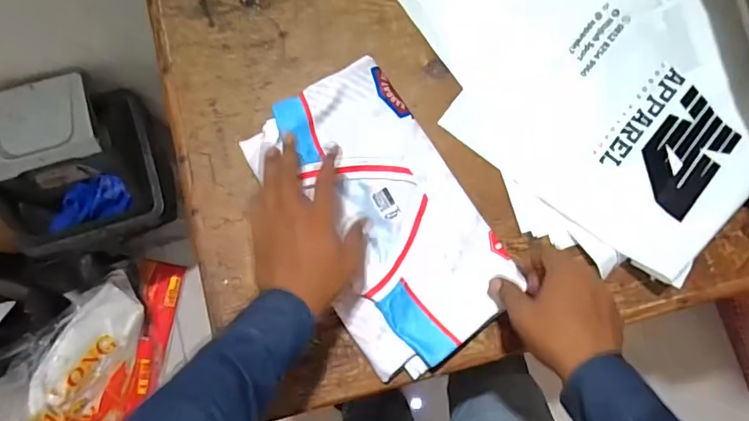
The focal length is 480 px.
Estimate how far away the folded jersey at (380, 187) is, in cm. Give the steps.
Opposite edges: (284, 98), (457, 351)
Actual span ≈ 34.2 cm
Apparent span = √((457 − 284)² + (351 − 98)²) = 306 px
Distance = focal length × actual span ÷ apparent span = 480 × 34.2 ÷ 306 = 53.6 cm
